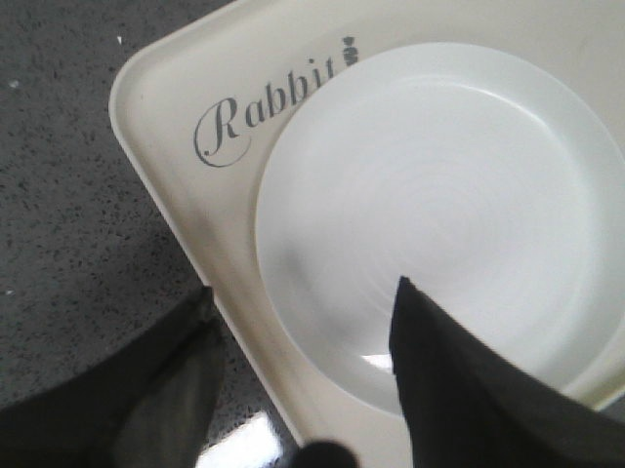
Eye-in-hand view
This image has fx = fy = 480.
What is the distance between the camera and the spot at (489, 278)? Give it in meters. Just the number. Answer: 0.241
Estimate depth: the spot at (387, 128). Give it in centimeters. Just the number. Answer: 24.7
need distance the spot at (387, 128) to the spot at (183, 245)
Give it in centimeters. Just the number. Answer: 11.7
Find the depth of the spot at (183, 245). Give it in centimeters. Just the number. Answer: 22.4
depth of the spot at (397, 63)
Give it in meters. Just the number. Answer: 0.239
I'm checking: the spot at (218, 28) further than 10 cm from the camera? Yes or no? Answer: Yes.
